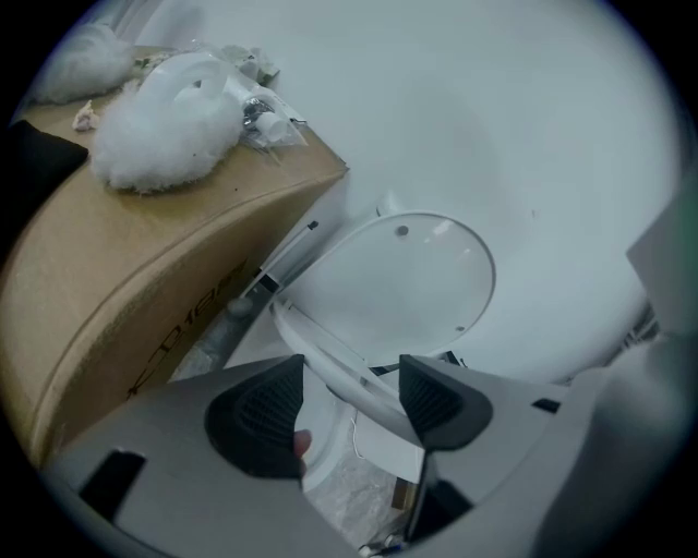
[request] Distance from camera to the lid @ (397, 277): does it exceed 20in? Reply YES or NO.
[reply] NO
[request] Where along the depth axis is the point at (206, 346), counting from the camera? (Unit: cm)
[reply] 50.1cm
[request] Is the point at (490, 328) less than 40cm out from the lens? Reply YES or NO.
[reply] NO
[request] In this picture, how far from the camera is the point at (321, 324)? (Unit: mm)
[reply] 402mm
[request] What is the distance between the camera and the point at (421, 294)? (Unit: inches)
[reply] 11.8in
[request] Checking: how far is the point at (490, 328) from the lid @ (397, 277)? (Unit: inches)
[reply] 28.9in
